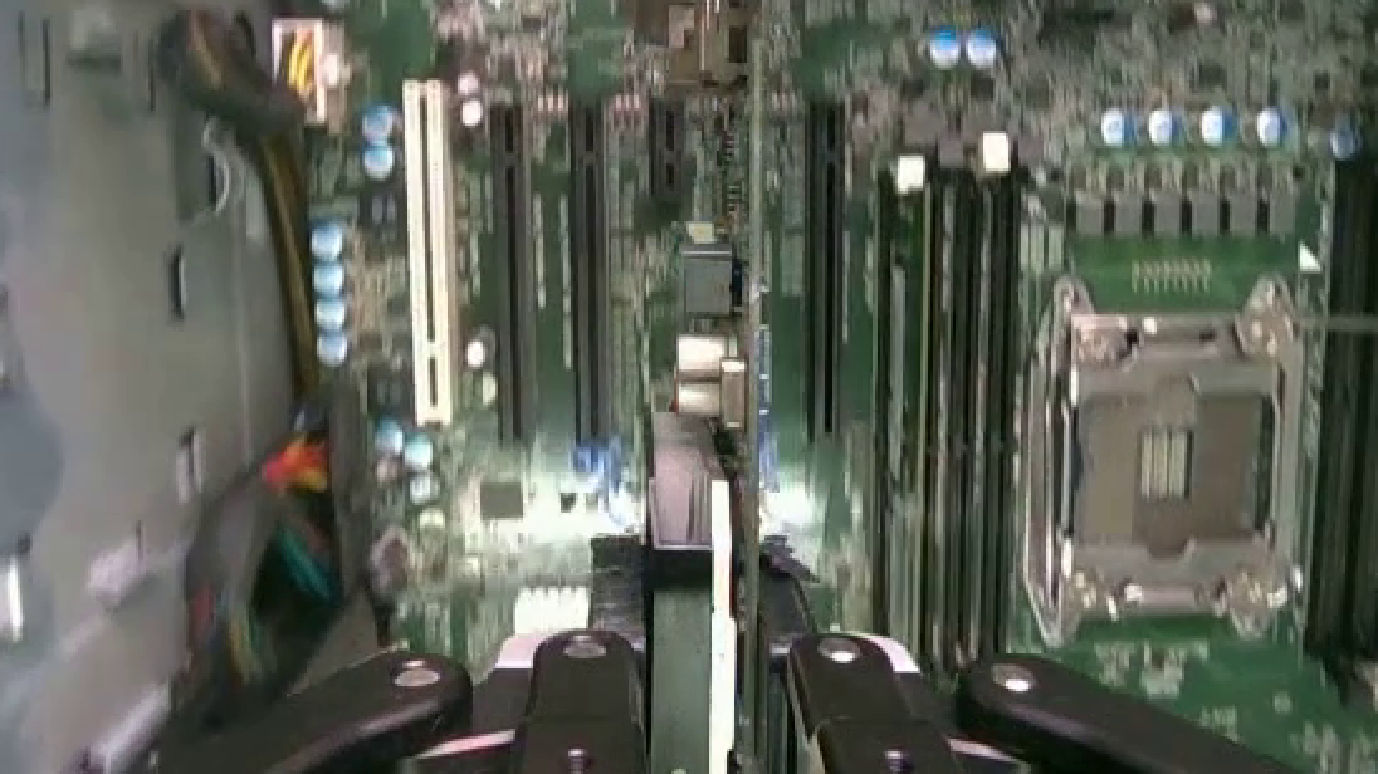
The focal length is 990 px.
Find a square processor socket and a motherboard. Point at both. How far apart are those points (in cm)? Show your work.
Square processor socket: pixel (1160, 433), depth ≈ 26.8 cm
Motherboard: pixel (1027, 227), depth ≈ 26.3 cm
Difference in the image plane ≈ 6.8 cm
Depth difference = 26.8 - 26.3 = 0.5 cm
Distance = √(difference in the image plane² + depth difference²) = √(6.8² + 0.5²) = 6.8 cm
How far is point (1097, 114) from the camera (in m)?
0.261
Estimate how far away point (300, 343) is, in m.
0.265
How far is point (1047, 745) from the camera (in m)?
0.093
